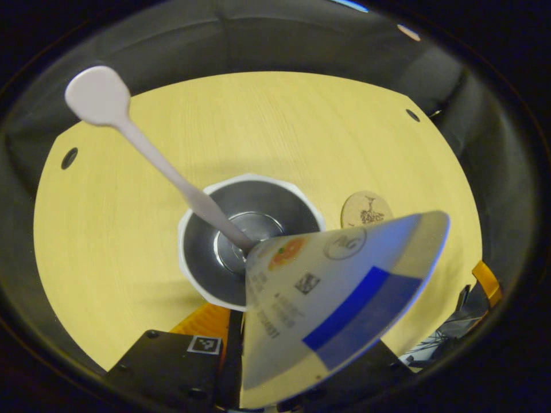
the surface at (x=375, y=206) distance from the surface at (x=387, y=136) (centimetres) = 22.4
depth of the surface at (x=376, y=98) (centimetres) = 41.1
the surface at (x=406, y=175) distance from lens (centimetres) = 32.5
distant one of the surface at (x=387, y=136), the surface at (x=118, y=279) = surface at (x=387, y=136)
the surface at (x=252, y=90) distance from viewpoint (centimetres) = 33.5
